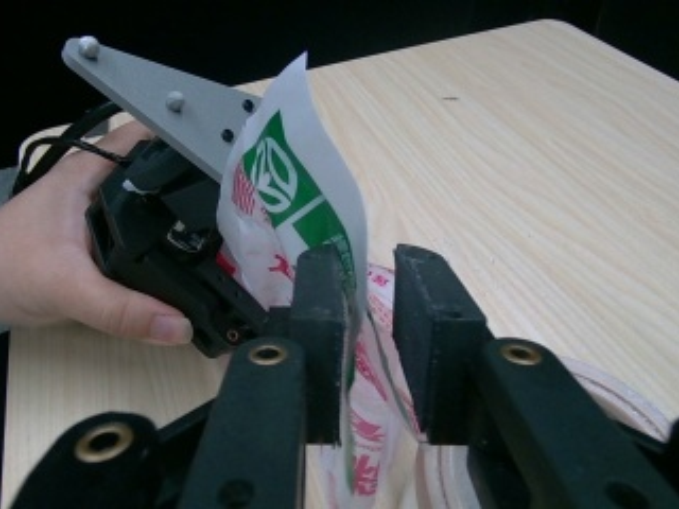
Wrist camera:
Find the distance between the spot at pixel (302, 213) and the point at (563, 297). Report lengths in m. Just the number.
0.21
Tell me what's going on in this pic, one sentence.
A white packet with green and red printing stands between two black gripper fingers over a light wooden table, while a hand on the left holds a black device with a grey metal plate.
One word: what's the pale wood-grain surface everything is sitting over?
Table
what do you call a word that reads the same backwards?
A palindrome
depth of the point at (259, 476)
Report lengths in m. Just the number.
0.05
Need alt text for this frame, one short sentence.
Black gripper jaws around a printed white packet, with a hand holding another device nearby.
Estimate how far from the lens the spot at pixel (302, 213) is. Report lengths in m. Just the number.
0.13
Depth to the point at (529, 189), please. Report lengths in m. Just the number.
0.35
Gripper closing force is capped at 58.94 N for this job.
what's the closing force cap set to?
The closing force is capped at 58.94 N.
